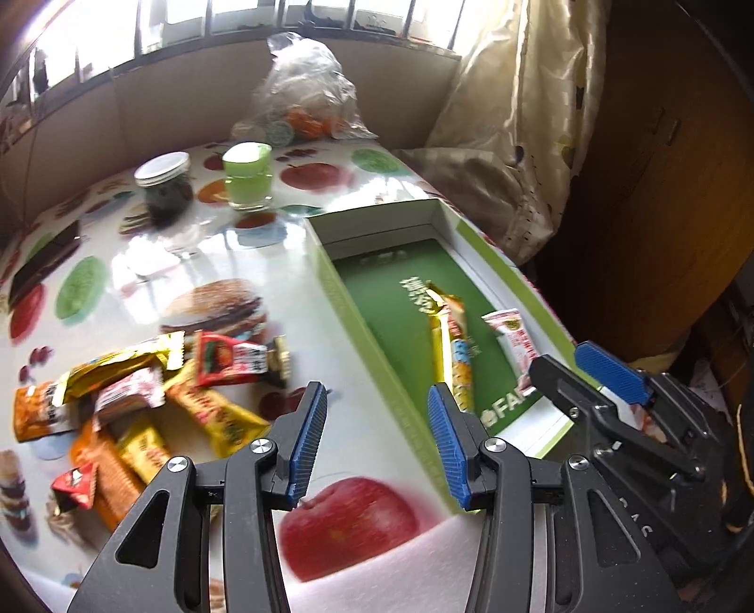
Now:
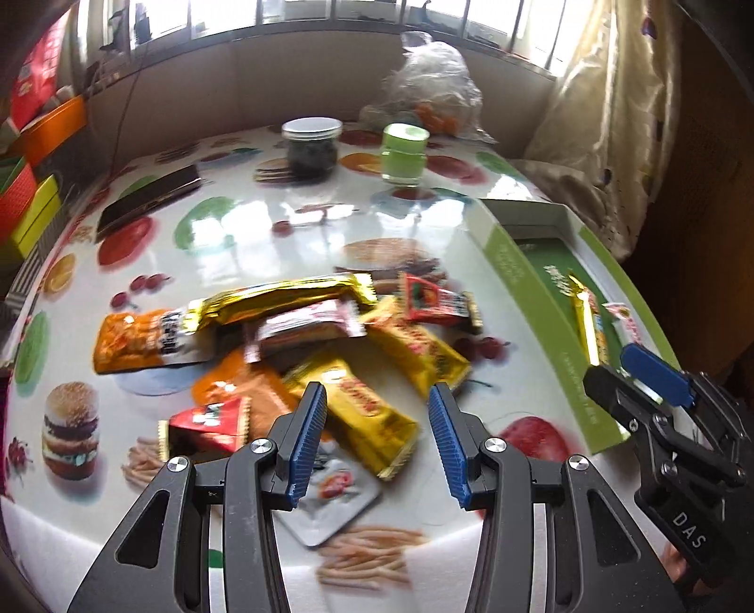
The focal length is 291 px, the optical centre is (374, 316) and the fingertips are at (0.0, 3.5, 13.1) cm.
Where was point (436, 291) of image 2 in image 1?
[232, 347]
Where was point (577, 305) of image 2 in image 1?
[435, 327]
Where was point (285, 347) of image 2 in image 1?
[115, 417]
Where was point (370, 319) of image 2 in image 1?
[169, 387]
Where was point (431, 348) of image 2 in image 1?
[219, 415]
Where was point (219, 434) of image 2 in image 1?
[80, 493]
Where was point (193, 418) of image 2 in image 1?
[66, 481]
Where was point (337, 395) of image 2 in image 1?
[144, 463]
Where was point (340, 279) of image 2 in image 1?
[154, 344]
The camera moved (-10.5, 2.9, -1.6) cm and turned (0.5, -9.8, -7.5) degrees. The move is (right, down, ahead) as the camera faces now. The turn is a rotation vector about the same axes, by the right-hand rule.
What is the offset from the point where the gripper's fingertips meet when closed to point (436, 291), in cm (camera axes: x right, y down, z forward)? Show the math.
In image 1: (232, 347)
Lens distortion: too large to triangulate
Depth ≈ 19.7 cm
Right of the camera = (x − centre x) × depth ÷ focal length = (436 − 374) × 19.7 ÷ 291 = 4.2 cm
Down from the camera = (y − centre y) × depth ÷ focal length = (291 − 316) × 19.7 ÷ 291 = -1.7 cm
From the fingertips = (right, down, depth) − fingertips = (4.2, -1.7, 19.7) − (0.0, 3.5, 13.1) = (4.2, -5.2, 6.6) cm
Between the fingers? no
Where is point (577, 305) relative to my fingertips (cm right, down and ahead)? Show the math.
In image 1: (435, 327)
Lens distortion: too large to triangulate
Depth ≈ 21.4 cm
Right of the camera ≈ 18.2 cm
Down from the camera ≈ -1.0 cm
From the fingertips = (right, down, depth) − fingertips = (18.2, -1.0, 21.4) − (0.0, 3.5, 13.1) = (18.2, -4.5, 8.3) cm
Between the fingers? no
